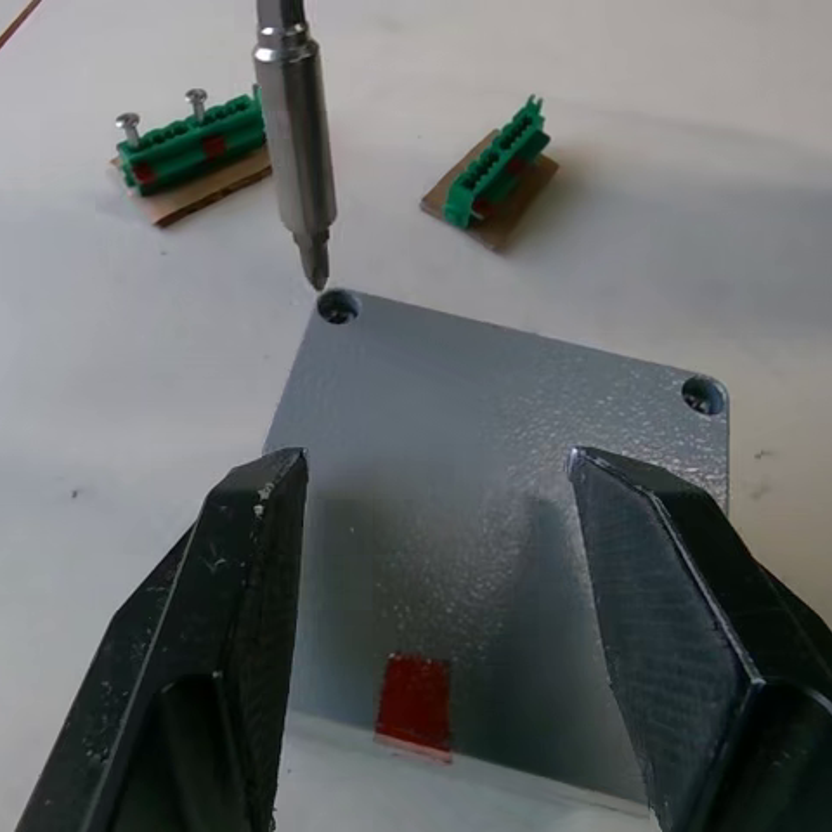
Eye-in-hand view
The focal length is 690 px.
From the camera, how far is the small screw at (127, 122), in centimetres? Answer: Roughly 19.1 centimetres from the viewpoint.
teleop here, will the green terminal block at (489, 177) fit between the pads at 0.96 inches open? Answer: yes
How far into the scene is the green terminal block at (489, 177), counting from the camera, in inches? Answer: It's roughly 7.8 inches from the lens.
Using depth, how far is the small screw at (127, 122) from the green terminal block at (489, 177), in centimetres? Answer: Somewhere around 10.5 centimetres.
